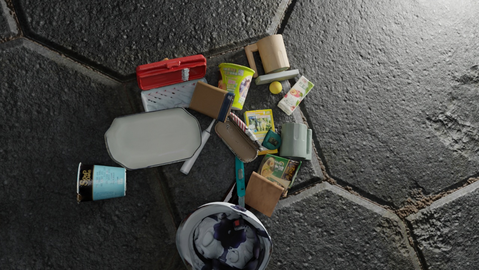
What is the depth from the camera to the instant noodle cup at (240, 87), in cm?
103.2
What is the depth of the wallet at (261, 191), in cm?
99.3
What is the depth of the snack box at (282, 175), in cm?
103.3
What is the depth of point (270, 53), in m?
1.039
